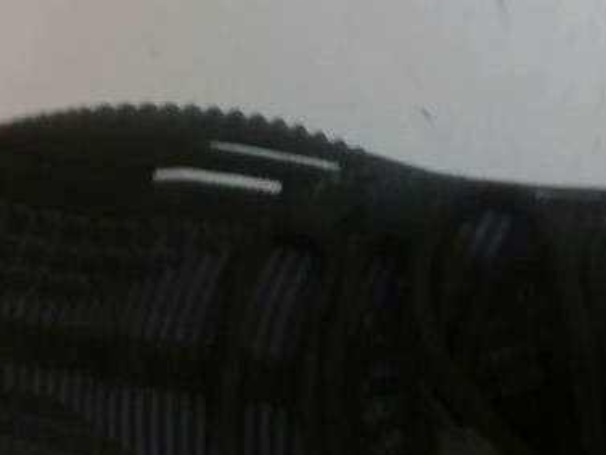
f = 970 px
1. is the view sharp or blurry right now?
Blurry and dark
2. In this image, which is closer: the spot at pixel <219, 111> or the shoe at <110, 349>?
The shoe at <110, 349>
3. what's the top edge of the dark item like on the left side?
It has a row of small rounded bumps, like a ridged or scalloped edge.
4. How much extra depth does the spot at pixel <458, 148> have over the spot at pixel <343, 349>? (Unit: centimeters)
7.3 cm
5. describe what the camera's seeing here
A blurry close-up of a dark item, possibly a shoe, with a bumpy edge, two pale strips and striped areas, against a plain pale grey surface.
